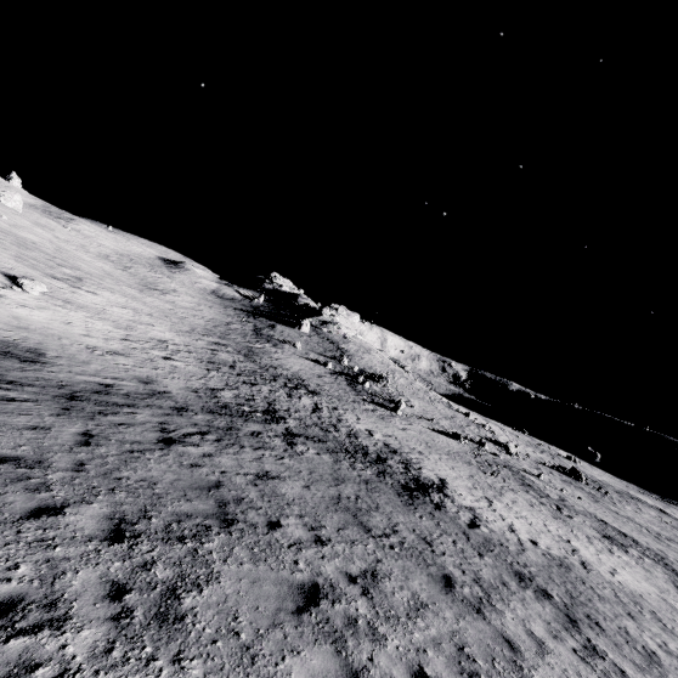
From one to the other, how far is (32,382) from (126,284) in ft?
166

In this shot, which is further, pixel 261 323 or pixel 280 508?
pixel 261 323

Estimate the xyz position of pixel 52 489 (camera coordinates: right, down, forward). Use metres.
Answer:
(-4.75, 2.53, 6.42)

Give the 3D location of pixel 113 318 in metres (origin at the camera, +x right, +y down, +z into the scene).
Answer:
(-18.01, -1.43, 31.52)

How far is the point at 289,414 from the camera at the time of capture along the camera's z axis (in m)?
24.5

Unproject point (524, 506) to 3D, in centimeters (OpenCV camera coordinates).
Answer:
(1174, 1069, 2393)

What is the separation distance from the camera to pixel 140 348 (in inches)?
1040

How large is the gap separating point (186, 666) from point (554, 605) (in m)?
10.3

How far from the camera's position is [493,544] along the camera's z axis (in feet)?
43.8

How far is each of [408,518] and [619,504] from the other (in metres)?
48.0

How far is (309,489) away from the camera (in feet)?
38.4

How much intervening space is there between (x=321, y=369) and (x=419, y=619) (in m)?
51.1

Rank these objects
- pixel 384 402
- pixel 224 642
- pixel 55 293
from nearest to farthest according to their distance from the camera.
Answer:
pixel 224 642
pixel 55 293
pixel 384 402

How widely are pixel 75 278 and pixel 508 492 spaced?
145 ft

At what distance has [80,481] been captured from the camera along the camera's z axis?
7035mm

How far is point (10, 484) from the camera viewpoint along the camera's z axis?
609 cm

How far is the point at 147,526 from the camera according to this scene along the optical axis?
20.7 feet

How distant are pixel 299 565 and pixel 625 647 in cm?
887

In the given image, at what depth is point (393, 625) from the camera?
606cm

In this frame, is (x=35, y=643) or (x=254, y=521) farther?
(x=254, y=521)

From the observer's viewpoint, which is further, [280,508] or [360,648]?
[280,508]

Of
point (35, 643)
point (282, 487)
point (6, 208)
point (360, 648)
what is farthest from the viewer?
point (6, 208)

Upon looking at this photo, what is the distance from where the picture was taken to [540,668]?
6.45 meters
